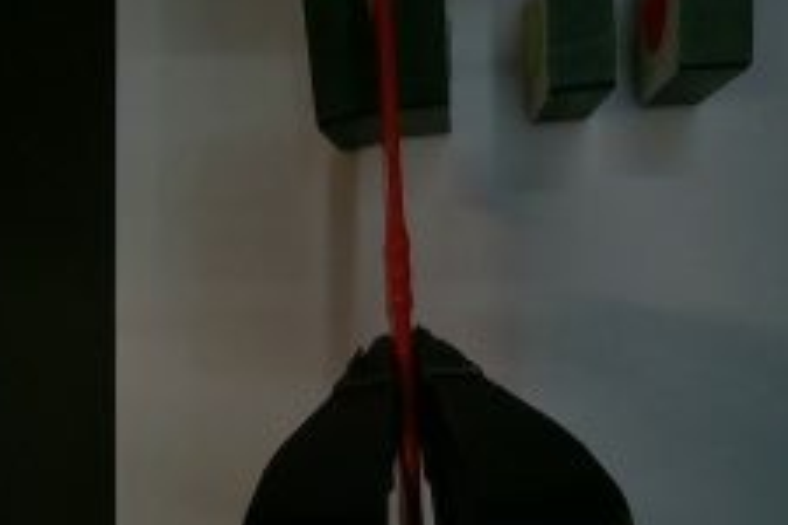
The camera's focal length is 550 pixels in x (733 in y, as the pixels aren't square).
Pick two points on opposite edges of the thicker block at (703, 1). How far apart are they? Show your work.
Real span: about 3.7 cm
Edges: (639, 1), (751, 1)
Apparent span = 751 - 639 = 112 px
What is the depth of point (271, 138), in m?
0.22
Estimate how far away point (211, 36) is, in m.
0.22
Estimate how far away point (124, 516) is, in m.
0.23
